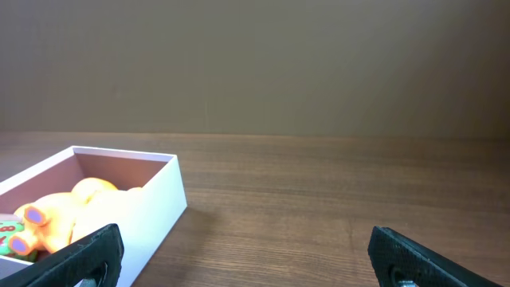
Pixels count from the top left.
<question>What is the depth gap between the gripper fingertips and the orange toy at x=49, y=215, along the approach direction only in inches? Round it.</question>
<answer>6</answer>
<question>By how much, and which way, is the orange toy at x=49, y=215 off to the side of the gripper in inches? Round it.</question>
<answer>left: 9</answer>
